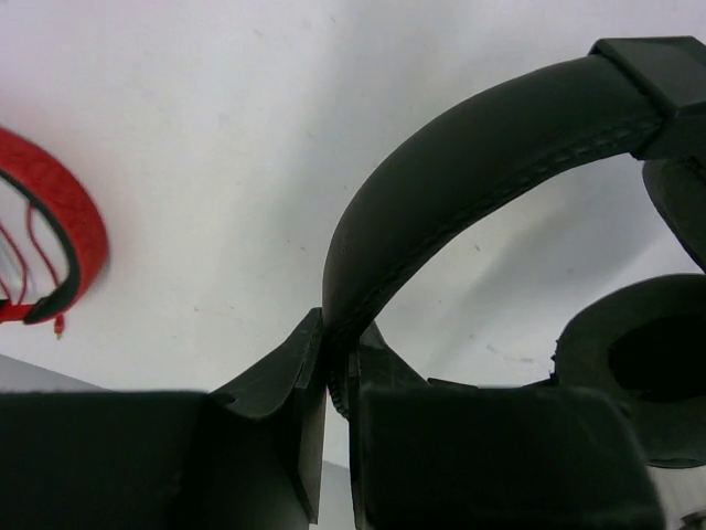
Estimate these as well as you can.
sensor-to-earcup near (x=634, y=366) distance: 16.3 centimeters
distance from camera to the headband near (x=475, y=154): 8.4 centimeters
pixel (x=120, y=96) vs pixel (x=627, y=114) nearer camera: Pixel (x=627, y=114)
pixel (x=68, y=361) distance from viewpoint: 44.7 centimeters
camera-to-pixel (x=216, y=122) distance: 26.6 centimeters
